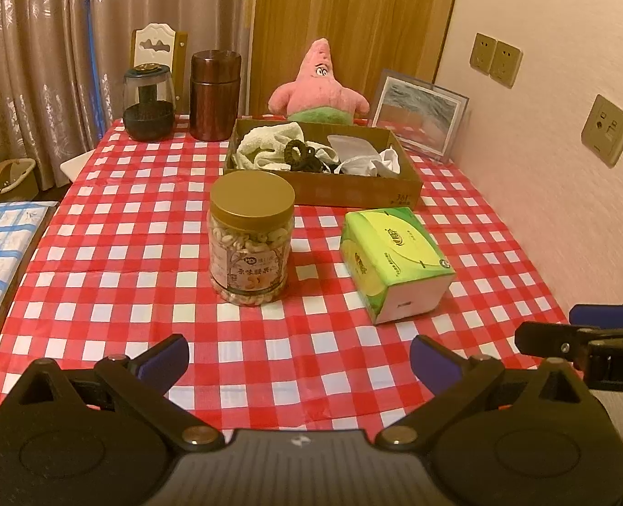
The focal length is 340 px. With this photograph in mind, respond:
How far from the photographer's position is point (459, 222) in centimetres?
60.2

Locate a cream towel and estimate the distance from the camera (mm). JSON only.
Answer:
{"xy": [263, 141], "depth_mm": 559}

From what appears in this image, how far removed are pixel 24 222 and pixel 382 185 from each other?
3.500 ft

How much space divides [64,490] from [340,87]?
802 millimetres

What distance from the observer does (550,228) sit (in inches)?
19.69

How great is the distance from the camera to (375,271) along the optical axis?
0.38 metres

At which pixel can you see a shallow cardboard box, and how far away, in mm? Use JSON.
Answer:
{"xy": [354, 189], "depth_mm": 556}

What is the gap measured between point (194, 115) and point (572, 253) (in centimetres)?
79.5

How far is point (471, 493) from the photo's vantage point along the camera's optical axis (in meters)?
0.04

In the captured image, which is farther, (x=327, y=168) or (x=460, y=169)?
(x=460, y=169)

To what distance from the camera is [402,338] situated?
1.320 ft

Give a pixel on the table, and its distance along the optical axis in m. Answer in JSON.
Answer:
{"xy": [126, 249], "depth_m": 0.446}

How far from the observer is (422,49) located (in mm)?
766

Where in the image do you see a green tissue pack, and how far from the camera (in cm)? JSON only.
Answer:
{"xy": [393, 262], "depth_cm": 37.5}

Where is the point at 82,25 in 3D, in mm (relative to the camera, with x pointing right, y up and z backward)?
(-1083, 1099, -1073)

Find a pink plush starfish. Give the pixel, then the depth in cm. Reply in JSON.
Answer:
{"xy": [320, 87], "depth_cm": 68.5}

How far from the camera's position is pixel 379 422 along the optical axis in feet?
1.04

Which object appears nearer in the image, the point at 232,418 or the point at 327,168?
the point at 232,418

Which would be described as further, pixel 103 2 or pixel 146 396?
pixel 103 2

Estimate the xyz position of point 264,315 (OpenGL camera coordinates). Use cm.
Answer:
(-5.7, -7.6, -40.7)

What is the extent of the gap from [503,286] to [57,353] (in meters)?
0.64

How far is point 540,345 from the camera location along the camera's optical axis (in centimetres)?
15.0
